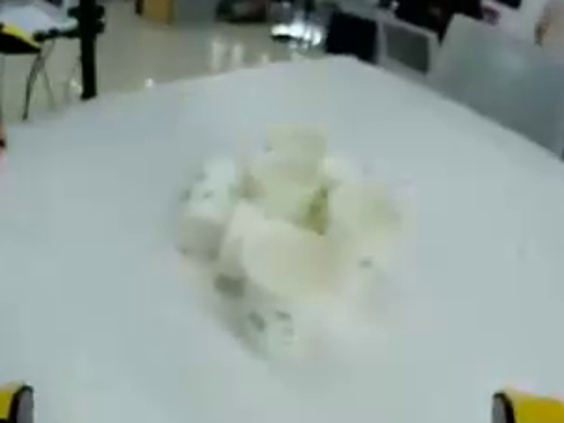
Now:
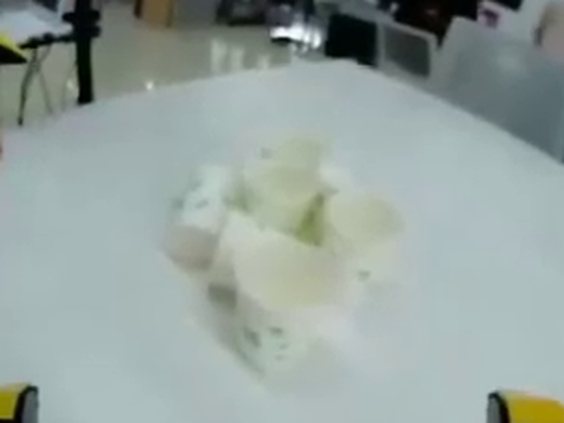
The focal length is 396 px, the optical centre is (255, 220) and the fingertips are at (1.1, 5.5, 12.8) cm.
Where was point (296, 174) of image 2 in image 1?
[300, 167]
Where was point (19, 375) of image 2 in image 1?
[17, 371]
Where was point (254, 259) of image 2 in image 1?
[260, 248]
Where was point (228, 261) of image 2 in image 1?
[234, 250]
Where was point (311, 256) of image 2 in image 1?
[316, 245]
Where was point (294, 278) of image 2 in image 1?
[299, 267]
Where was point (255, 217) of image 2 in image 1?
[261, 207]
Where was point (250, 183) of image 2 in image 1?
[255, 175]
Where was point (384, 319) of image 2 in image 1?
[387, 309]
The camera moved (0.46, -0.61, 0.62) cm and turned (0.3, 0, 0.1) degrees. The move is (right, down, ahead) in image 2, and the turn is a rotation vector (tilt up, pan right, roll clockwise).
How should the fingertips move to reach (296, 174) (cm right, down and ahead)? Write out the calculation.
In image 1: (300, 167)
Lens distortion: small
With the camera's turn undone = (300, 167) rotated by (-0.3, 0, -0.1) degrees = (300, 169)
Disparity in y = 169 - 174 = -5 px, too small to triangulate
Estimated depth ≈ 37.3 cm
Right of the camera = (x - centre x) × depth / focal length = (296 - 255) × 37.3 / 396 = 3.9 cm
Down from the camera = (y - centre y) × depth / focal length = (174 - 220) × 37.3 / 396 = -4.3 cm
From the fingertips = (right, down, depth) - fingertips = (3.9, -4.3, 37.3) - (1.1, 5.5, 12.8) = (2.8, -9.8, 24.5) cm
Between the fingers? no
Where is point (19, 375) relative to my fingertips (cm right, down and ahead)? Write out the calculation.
In image 1: (17, 371)
Lens distortion: too large to triangulate
Estimated depth ≈ 24.8 cm
Right of the camera ≈ -18.2 cm
Down from the camera ≈ 12.0 cm
From the fingertips = (right, down, depth) - fingertips = (-18.2, 12.0, 24.8) - (1.1, 5.5, 12.8) = (-19.3, 6.5, 12.0) cm
Between the fingers? no
